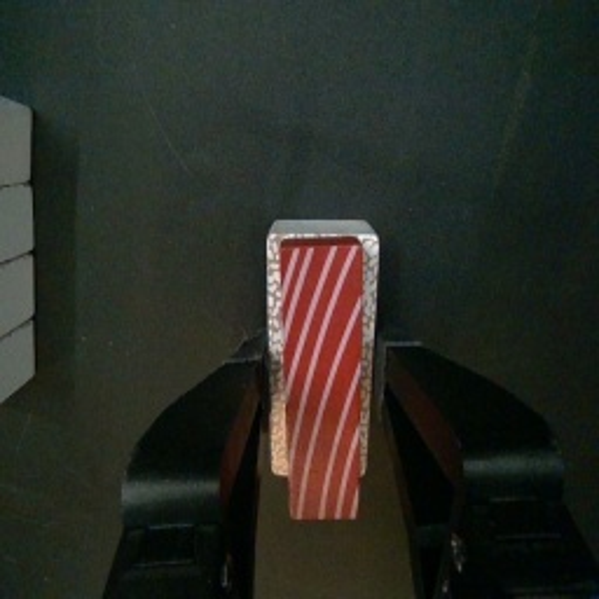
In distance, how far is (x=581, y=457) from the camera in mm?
152

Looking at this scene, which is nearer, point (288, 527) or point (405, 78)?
point (405, 78)

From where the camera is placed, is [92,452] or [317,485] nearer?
[317,485]

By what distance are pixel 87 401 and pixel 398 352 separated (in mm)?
145

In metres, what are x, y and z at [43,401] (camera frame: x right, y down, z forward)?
(-0.124, 0.037, 0.174)

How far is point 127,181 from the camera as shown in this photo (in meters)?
0.146

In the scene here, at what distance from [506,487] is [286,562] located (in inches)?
5.46

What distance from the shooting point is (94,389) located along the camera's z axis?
0.170 m

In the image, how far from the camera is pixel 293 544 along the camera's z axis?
17.8cm

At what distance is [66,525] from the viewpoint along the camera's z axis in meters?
0.190

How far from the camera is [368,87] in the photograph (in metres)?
0.130

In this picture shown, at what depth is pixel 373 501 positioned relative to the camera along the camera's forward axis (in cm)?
16.8

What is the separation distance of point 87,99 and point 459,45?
0.138 metres

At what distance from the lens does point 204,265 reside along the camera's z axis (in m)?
0.151

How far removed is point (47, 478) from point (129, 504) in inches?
6.01

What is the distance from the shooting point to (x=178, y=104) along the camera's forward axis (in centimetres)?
13.8

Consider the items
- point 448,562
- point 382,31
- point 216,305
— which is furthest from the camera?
point 216,305

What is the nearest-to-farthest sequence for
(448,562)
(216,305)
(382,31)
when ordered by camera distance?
1. (448,562)
2. (382,31)
3. (216,305)

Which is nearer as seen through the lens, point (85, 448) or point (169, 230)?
point (169, 230)

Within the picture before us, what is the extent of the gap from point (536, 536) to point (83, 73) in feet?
0.577

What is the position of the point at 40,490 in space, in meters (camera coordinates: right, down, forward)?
(-0.134, 0.074, 0.187)

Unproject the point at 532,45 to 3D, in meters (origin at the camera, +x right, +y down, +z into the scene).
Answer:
(0.077, -0.064, 0.122)

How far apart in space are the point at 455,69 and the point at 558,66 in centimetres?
3.3
